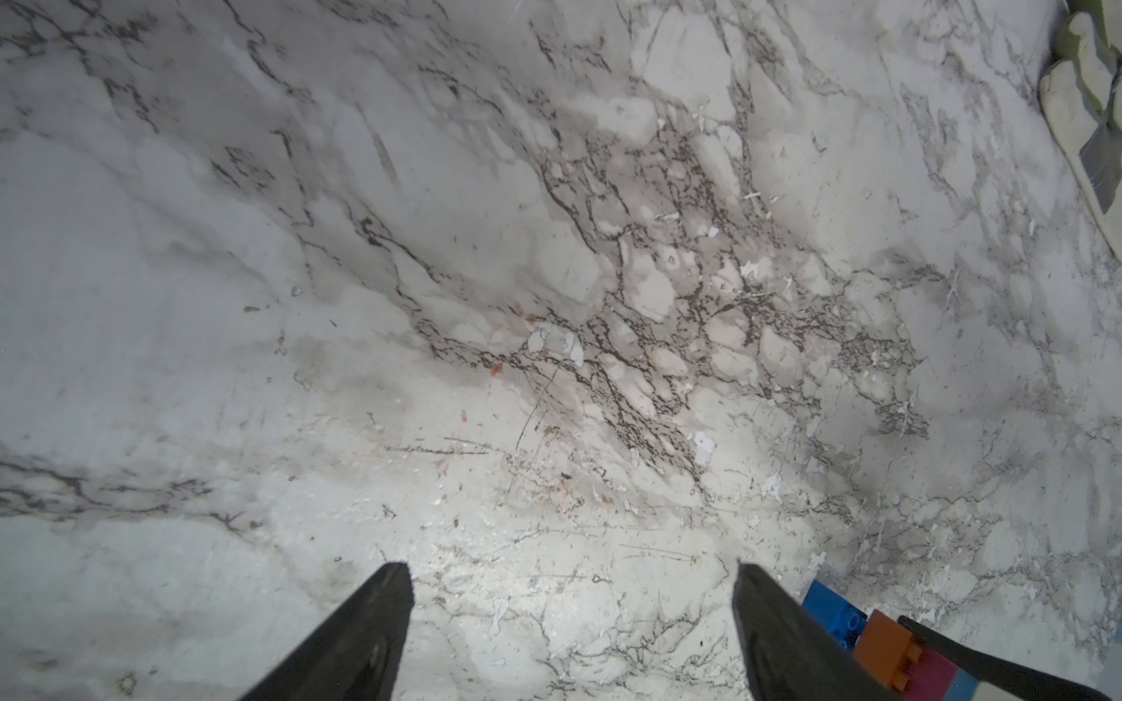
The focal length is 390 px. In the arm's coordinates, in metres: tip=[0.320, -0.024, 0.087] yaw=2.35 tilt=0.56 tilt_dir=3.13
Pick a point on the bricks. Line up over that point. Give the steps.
Bricks: at (886, 653)
Going straight down, the gripper lands at: (493, 472)
Error right in the image ≈ 0.198 m
Error up in the image ≈ -0.108 m
Image right, in the arm's axes = (cos(yaw), sin(yaw)) = (cos(2.35), sin(2.35)) = (-0.703, 0.711)
Image up, in the arm's axes = (-sin(yaw), cos(yaw)) = (-0.711, -0.703)
Move = error right · image right + error up · image up = 0.198 · (-0.703, 0.711) + (-0.108) · (-0.711, -0.703) = (-0.062, 0.217) m
Target = tip + move = (0.320, -0.024) + (-0.062, 0.217) = (0.258, 0.193) m
Distance to move = √((-0.062)² + 0.217²) = 0.226 m
Lined up to begin with (within 0.02 m)? 0.226 ≥ 0.02, so no
